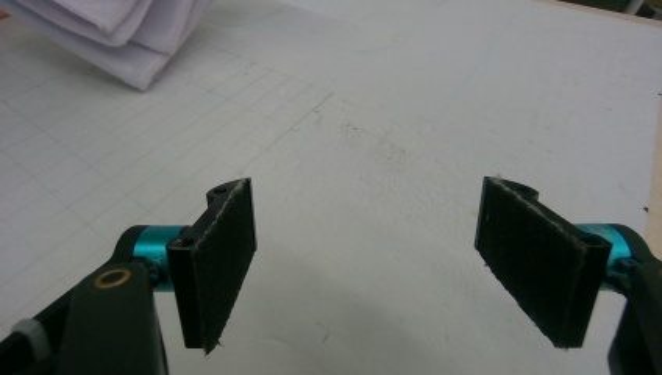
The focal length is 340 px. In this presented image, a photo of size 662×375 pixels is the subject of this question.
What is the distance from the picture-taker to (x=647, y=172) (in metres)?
0.20

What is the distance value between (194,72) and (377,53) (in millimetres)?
151

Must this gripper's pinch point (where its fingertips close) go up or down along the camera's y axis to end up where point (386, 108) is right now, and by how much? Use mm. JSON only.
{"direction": "up", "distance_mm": 61}

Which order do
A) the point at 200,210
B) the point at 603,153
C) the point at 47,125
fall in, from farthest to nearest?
the point at 47,125 → the point at 603,153 → the point at 200,210

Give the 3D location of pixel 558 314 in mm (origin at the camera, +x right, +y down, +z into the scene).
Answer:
(48, 27, 70)

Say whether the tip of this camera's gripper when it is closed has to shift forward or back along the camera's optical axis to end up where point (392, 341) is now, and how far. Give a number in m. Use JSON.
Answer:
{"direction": "forward", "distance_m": 0.024}

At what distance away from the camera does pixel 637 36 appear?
30.2 cm

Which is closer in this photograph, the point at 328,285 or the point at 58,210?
the point at 328,285

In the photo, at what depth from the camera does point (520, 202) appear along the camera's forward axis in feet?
0.27

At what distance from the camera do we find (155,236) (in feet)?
0.25

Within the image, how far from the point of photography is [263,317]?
14.3cm

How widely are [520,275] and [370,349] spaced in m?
0.07

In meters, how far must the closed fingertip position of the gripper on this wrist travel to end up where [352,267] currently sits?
0.06

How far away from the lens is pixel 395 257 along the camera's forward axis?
0.16 m

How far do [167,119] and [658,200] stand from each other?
299mm

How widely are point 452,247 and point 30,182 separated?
23.8cm

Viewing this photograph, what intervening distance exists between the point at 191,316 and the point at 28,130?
0.801 ft

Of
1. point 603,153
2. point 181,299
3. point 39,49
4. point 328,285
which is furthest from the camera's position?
point 39,49

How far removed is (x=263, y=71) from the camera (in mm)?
271

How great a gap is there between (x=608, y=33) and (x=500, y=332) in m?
0.32

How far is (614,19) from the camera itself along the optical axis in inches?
12.76

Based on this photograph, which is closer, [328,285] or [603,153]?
[328,285]

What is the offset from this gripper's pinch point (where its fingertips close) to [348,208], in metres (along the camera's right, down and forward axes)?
(0.001, 0.005, 0.068)

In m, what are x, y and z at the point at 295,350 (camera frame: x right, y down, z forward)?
(-0.014, 0.065, 0.135)

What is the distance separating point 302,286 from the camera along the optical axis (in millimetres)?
153

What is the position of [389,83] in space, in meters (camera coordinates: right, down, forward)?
(0.045, -0.078, 0.257)

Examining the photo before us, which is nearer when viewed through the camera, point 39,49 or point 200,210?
point 200,210
